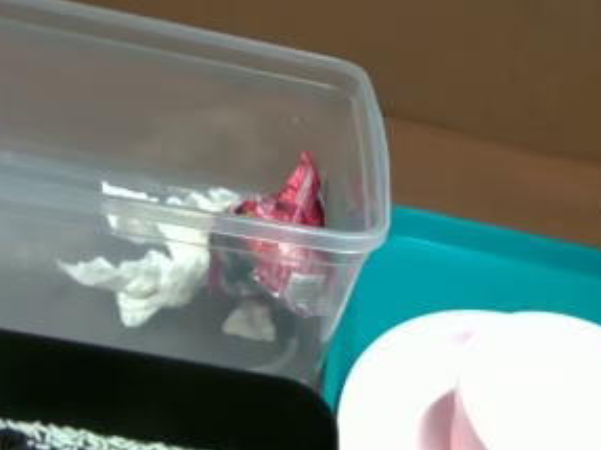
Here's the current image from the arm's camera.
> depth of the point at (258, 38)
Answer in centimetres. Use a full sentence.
Relative to the camera, the point at (258, 38) sits at a depth of 59.4cm.
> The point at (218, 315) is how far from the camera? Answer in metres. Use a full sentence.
The point at (218, 315) has a depth from the camera of 0.287m.
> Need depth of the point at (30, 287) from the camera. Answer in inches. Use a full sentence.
From the viewpoint of this photo, the point at (30, 287) is 11.3in away.
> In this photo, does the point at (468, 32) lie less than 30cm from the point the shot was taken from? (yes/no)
No.
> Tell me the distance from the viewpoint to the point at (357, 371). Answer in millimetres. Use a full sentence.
In this image, the depth of the point at (357, 371) is roughly 310mm.
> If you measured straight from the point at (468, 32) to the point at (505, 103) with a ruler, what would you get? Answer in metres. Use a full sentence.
The Euclidean distance from the point at (468, 32) to the point at (505, 103) measures 0.077m.
